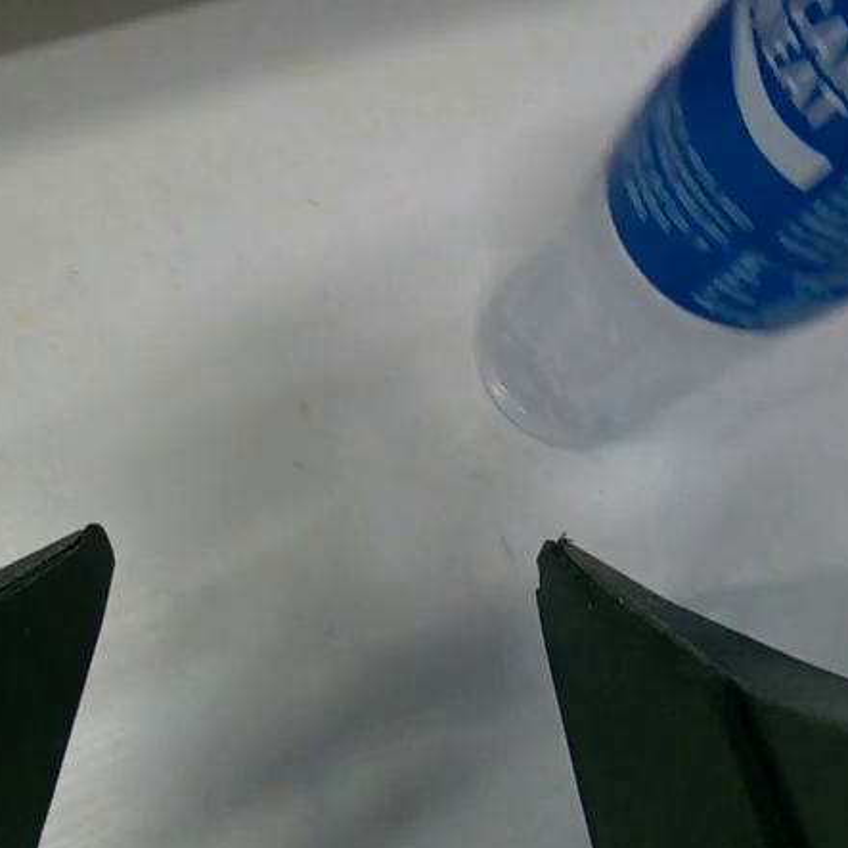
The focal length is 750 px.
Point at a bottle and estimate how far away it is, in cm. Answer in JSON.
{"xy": [789, 163], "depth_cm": 12.4}
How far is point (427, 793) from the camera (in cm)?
22.0
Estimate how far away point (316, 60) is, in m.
0.277
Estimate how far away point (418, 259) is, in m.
0.264
